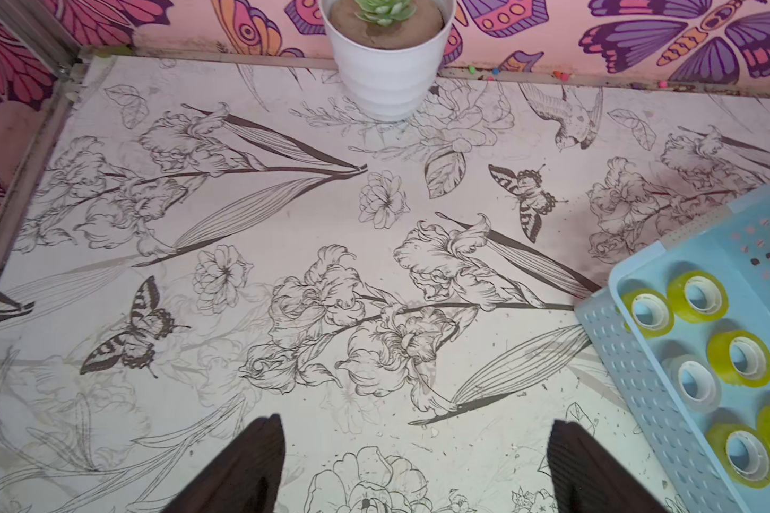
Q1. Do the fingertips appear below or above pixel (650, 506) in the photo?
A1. above

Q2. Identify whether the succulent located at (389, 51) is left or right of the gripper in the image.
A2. left

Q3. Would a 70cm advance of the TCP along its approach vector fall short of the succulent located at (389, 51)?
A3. no

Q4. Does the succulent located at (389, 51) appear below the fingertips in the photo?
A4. no

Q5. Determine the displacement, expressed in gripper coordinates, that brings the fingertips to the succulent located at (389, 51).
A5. left: 2.5cm, up: 8.3cm and forward: 28.4cm

